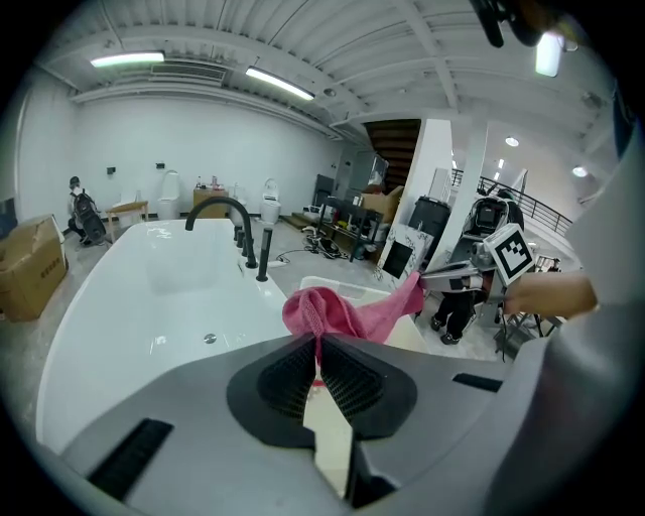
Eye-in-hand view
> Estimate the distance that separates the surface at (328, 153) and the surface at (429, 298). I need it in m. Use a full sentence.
The direct distance between the surface at (328, 153) and the surface at (429, 298) works out to 4.73 metres.
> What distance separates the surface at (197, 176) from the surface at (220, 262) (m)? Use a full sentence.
The distance separating the surface at (197, 176) and the surface at (220, 262) is roughly 3.04 metres.
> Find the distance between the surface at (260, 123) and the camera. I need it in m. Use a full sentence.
The camera is separated from the surface at (260, 123) by 2.77 metres.
